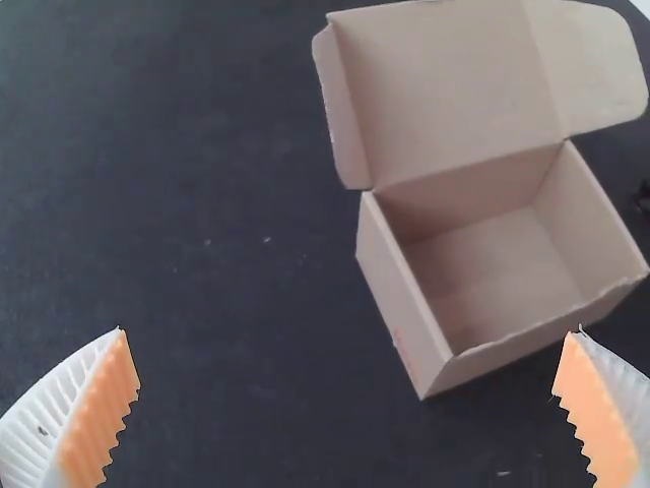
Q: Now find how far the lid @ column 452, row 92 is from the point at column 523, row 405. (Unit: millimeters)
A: Somewhere around 233 mm.
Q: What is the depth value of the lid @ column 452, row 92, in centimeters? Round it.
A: Maybe 37 cm.
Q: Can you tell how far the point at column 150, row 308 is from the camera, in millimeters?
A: It's 412 mm away.
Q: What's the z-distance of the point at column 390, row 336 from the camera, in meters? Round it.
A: Around 0.41 m.
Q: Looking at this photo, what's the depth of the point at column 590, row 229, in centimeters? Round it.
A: About 40 cm.
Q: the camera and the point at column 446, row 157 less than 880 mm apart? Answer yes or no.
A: yes
